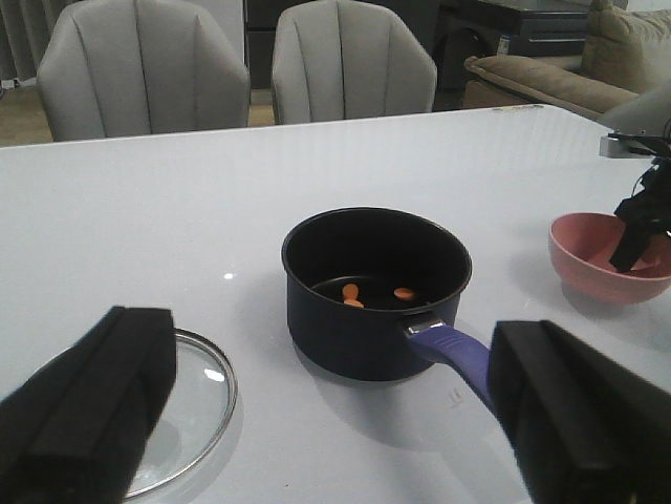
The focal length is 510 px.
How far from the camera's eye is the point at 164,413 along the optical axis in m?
0.41

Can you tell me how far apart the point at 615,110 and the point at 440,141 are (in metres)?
0.40

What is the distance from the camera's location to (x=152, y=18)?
4.097 ft

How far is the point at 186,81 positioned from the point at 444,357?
113.1 cm

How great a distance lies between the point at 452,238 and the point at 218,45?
39.00 inches

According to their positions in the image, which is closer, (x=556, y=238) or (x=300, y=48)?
(x=556, y=238)

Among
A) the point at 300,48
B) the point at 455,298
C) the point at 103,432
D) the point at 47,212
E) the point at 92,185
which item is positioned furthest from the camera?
the point at 300,48

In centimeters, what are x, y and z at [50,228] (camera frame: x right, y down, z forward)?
(-34.6, -0.1, 62.8)

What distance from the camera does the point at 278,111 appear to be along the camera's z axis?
1.29m

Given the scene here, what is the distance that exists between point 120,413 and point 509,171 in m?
0.83

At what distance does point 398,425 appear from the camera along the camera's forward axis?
15.76 inches

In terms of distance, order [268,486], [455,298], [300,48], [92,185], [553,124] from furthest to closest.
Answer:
[300,48], [553,124], [92,185], [455,298], [268,486]

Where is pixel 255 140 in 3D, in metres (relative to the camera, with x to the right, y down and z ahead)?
(-0.143, -0.156, 0.906)

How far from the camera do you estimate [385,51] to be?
1408 mm

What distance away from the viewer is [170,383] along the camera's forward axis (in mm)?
102

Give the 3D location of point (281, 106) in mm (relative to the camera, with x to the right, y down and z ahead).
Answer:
(-137, -305, 1286)

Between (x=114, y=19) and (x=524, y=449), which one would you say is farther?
(x=114, y=19)

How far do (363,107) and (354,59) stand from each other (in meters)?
0.13

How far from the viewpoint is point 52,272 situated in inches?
21.75

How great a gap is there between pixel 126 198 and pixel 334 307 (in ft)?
1.41

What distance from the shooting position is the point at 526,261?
1.985 ft

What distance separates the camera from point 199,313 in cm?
50.6

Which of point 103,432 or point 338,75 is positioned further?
point 338,75
